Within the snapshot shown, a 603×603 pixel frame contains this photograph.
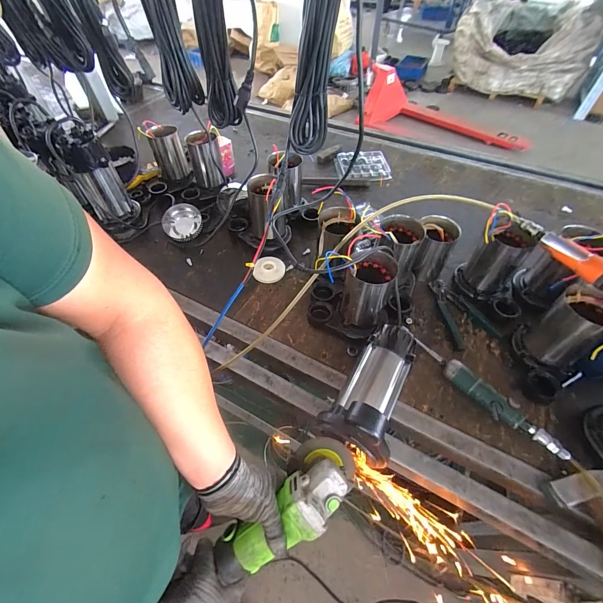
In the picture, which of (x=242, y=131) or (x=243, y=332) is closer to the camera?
(x=243, y=332)

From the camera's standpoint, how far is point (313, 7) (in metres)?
0.396

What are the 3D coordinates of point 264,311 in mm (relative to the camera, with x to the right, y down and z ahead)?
(-86, 20, 724)

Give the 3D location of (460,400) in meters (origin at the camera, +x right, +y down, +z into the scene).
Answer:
(0.296, 0.184, 0.611)

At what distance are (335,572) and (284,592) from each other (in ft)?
0.576

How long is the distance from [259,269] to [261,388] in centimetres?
29.7

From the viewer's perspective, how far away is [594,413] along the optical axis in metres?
0.578

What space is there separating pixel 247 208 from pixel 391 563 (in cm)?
122.2

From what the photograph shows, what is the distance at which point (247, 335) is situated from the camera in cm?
68.2

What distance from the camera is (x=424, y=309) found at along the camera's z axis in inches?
29.10

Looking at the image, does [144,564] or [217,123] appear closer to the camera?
[144,564]

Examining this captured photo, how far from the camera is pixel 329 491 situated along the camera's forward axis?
1.492 ft

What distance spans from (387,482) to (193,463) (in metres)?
0.332

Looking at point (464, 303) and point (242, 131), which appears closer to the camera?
point (464, 303)

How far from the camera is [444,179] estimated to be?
1.025 m

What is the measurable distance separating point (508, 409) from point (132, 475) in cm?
58.3

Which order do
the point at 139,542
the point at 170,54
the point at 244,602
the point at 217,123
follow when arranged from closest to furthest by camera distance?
the point at 139,542 < the point at 170,54 < the point at 217,123 < the point at 244,602

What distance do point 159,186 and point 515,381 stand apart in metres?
1.037

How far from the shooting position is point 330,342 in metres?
0.676

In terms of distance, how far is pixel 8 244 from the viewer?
194mm

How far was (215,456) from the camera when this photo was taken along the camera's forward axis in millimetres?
389

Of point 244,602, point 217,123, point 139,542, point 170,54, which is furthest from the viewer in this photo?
point 244,602

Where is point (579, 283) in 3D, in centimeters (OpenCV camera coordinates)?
(48.3, -3.4, 56.8)
